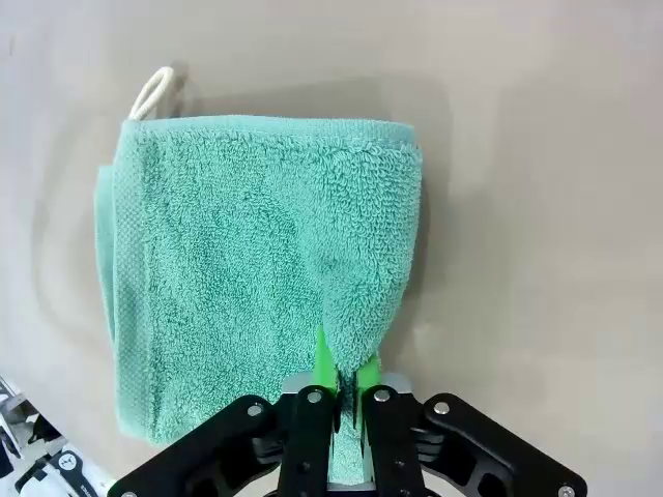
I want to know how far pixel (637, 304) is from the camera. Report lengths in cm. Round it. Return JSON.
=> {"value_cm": 12}
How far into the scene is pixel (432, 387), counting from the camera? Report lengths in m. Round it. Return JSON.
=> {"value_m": 0.17}
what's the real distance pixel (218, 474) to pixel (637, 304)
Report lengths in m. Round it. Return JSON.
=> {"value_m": 0.17}
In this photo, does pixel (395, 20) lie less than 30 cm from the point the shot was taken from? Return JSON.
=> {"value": true}
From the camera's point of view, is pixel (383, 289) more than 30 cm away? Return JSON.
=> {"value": false}
